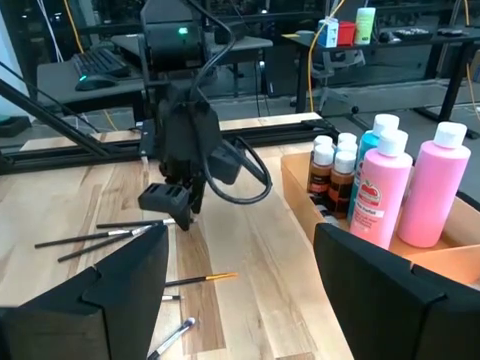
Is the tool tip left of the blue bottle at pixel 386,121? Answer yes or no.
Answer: Yes.
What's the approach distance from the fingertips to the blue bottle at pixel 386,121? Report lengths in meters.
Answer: Roughly 0.293 m.
